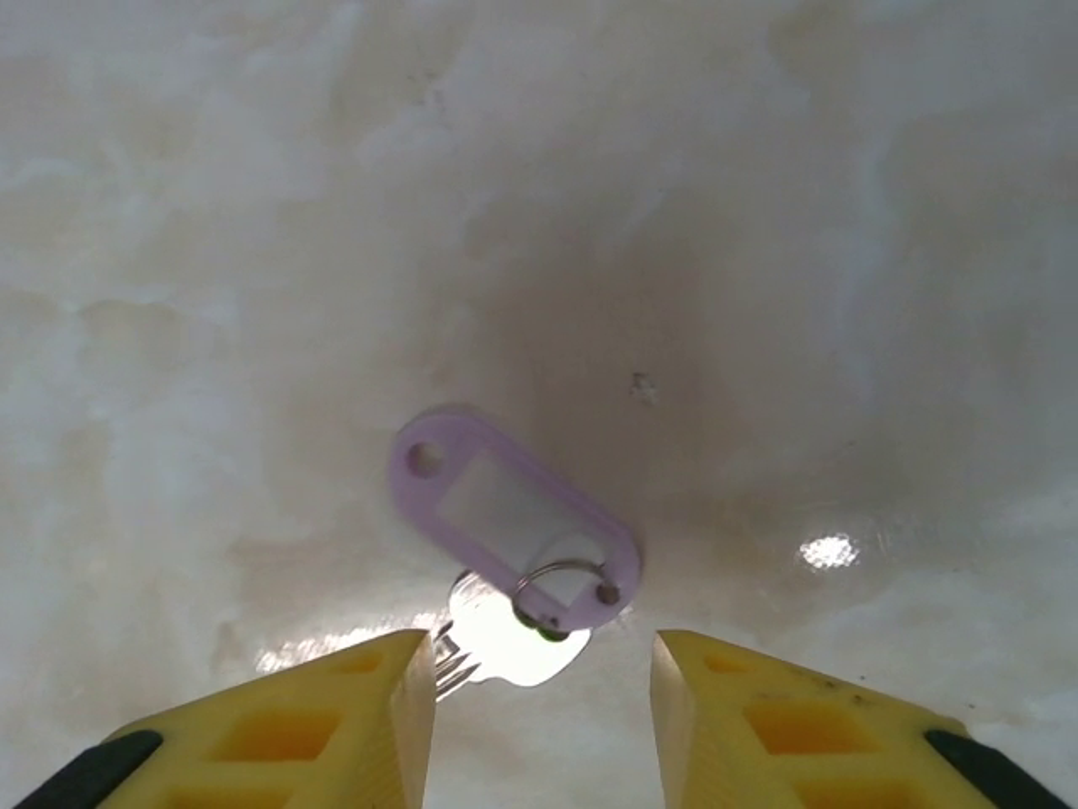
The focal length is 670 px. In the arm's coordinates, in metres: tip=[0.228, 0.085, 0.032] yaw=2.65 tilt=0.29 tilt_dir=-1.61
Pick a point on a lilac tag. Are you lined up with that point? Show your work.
Lilac tag: pixel (497, 492)
Going straight down, the gripper lands at: (561, 581)
Error right in the image ≈ -0.011 m
Error up in the image ≈ 0.017 m
Image right, in the arm's axes = (cos(yaw), sin(yaw)) = (cos(2.65), sin(2.65)) = (-0.882, 0.472)
Image up, in the arm's axes = (-sin(yaw), cos(yaw)) = (-0.472, -0.882)
Move = error right × image right + error up × image up = -0.011 × (-0.882, 0.472) + 0.017 × (-0.472, -0.882) = (0.002, -0.020) m
New position = tip + move = (0.228, 0.085) + (0.002, -0.020) = (0.230, 0.065) m
Length of the move = √(0.002² + (-0.020)²) = 0.02010 m
Lined up (within 0.02 m)? 0.02010 ≥ 0.02, so no
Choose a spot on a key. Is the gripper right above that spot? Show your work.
Key: pixel (504, 644)
Going straight down, the gripper lands at: (561, 581)
Error right in the image ≈ -0.011 m
Error up in the image ≈ -0.013 m
Image right, in the arm's axes = (cos(yaw), sin(yaw)) = (cos(2.65), sin(2.65)) = (-0.882, 0.472)
Image up, in the arm's axes = (-sin(yaw), cos(yaw)) = (-0.472, -0.882)
Move = error right × image right + error up × image up = -0.011 × (-0.882, 0.472) + (-0.013) × (-0.472, -0.882) = (0.016, 0.006) m
New position = tip + move = (0.228, 0.085) + (0.016, 0.006) = (0.244, 0.091) m
Length of the move = √(0.016² + 0.006²) = 0.017 m
Lined up (within 0.02 m)? 0.017 < 0.02, so yes
